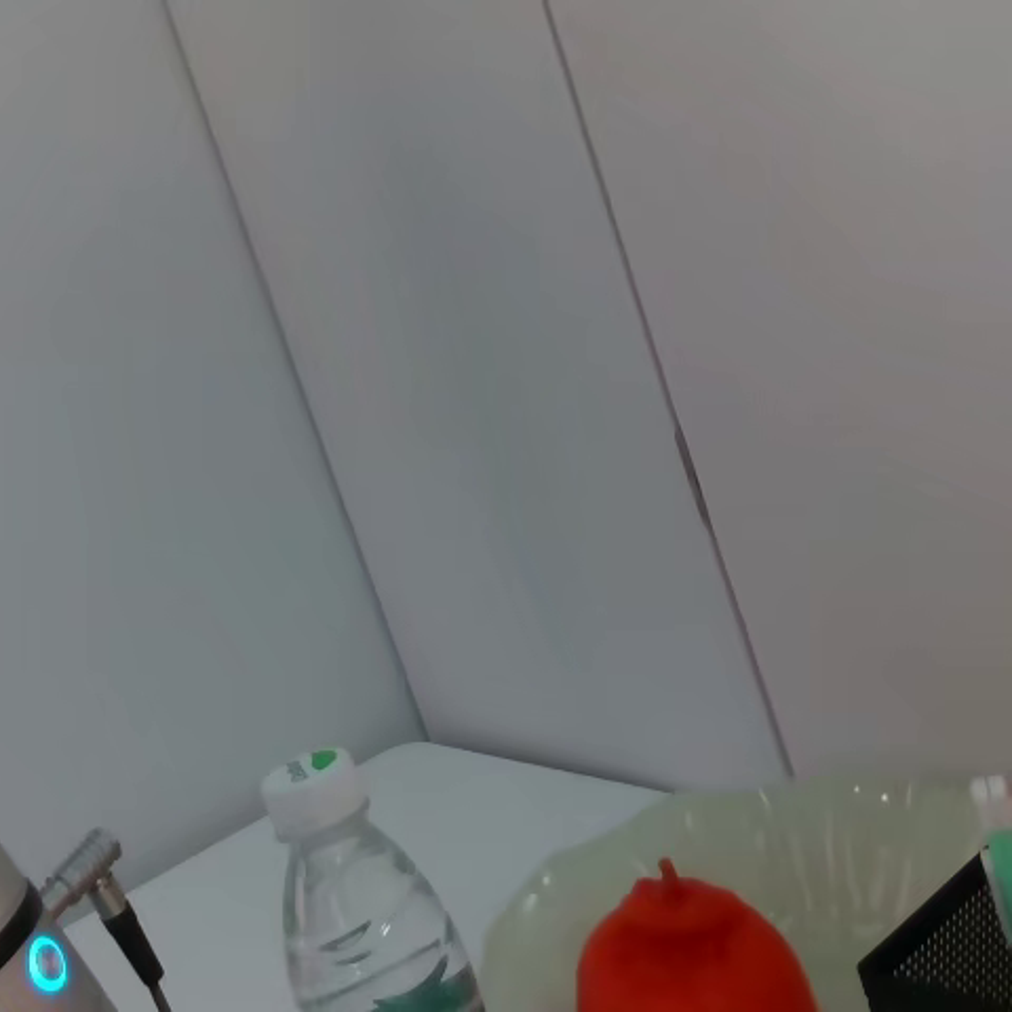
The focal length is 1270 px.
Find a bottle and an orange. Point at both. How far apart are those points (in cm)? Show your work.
Bottle: at (348, 909), depth ≈ 41.2 cm
Orange: at (696, 956), depth ≈ 46.5 cm
Offset across the image ≈ 13.0 cm
Depth offset = 46.5 - 41.2 = 5.3 cm
Straight-line distance = √(offset across the image² + depth offset²) = √(13.0² + 5.3²) = 14.0 cm
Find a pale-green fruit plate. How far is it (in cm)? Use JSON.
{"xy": [865, 829], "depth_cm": 55.3}
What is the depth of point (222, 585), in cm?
94.2
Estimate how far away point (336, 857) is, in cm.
41.6
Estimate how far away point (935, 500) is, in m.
0.51
